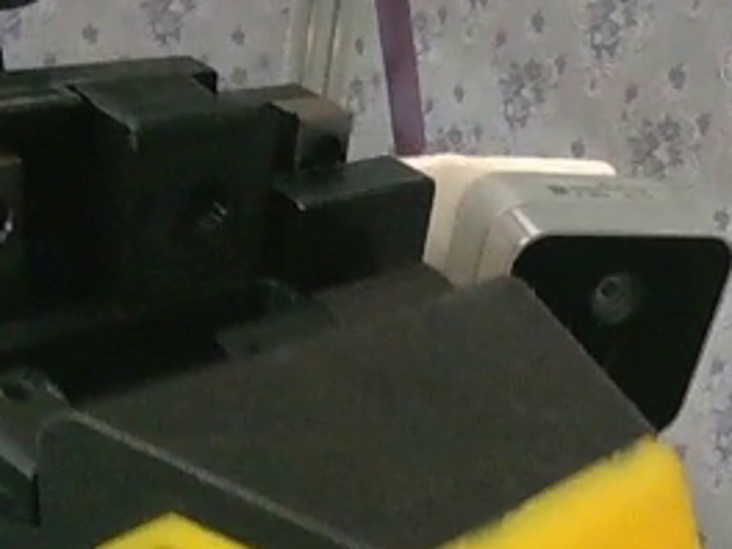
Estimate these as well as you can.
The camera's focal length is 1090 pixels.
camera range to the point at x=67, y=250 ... 5 in
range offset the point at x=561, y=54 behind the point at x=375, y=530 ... 25 in
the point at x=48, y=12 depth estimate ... 30 in
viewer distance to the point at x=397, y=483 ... 4 in
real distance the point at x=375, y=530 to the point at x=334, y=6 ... 31 in
